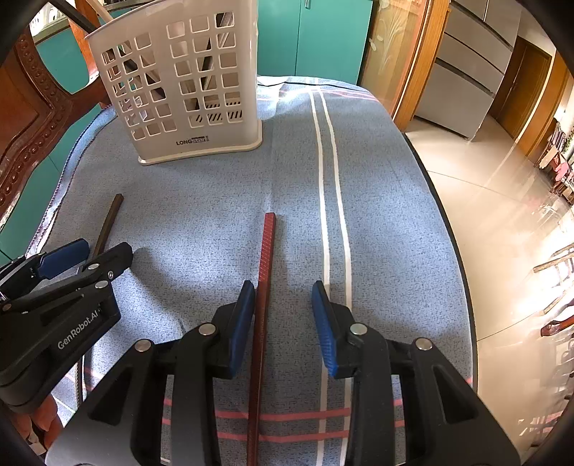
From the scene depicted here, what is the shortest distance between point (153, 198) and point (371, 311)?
0.185 metres

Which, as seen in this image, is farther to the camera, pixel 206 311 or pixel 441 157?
pixel 441 157

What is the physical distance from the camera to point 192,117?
6.27 inches

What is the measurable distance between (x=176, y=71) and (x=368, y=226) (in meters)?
0.184

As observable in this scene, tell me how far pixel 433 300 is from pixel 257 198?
0.141 metres

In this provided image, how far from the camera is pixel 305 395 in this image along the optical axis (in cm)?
9.3

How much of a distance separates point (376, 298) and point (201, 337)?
0.318ft

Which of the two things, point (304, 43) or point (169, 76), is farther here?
point (304, 43)

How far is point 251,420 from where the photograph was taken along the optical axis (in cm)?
8.3

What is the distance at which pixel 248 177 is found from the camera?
17.3cm

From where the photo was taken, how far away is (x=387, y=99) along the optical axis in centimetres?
84.1

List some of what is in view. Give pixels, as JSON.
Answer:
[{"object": "floor", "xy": [520, 251]}]

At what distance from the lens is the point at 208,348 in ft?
0.226

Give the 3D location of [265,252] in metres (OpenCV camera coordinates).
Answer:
(-0.011, 0.012, 0.136)

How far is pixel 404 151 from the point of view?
18.1cm

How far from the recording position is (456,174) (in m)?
0.934

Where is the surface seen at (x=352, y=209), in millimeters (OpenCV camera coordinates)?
(50, -18, 155)

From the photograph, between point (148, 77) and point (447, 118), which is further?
point (447, 118)
